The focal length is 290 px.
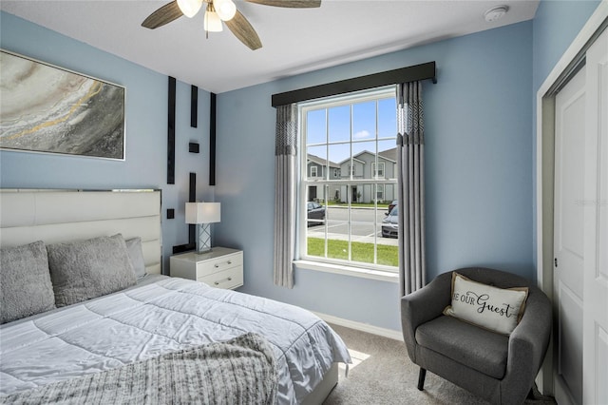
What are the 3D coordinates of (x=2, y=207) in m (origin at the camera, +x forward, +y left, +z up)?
(2.06, 2.17, -0.04)

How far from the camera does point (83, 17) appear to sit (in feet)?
7.23

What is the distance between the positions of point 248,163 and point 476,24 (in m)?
2.61

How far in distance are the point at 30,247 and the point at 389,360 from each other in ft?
9.12

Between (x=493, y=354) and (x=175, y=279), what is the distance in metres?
2.45

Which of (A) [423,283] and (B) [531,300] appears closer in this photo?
(B) [531,300]

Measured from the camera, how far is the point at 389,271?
2834mm

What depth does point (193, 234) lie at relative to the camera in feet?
11.8

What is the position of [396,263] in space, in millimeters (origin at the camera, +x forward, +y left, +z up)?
(2865, -924, -611)

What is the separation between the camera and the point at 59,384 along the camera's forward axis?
1126mm

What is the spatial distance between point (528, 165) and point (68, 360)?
3.10 m

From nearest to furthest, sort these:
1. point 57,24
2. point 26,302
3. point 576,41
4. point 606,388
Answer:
point 606,388 → point 576,41 → point 26,302 → point 57,24

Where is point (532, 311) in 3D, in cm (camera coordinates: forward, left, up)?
(176, -140, -67)

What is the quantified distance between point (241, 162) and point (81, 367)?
2666mm

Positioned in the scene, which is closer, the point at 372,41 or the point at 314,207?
the point at 372,41

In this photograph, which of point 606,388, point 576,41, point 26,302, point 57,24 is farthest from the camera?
point 57,24

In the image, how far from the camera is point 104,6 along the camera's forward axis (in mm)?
2066

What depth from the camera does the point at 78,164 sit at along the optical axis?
8.34 ft

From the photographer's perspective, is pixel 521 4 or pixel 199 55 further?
pixel 199 55

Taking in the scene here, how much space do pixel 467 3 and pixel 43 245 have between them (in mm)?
3456

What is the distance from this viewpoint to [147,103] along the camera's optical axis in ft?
10.0

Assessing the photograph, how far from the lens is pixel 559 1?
1.61 metres

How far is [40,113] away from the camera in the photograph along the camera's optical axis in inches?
89.8
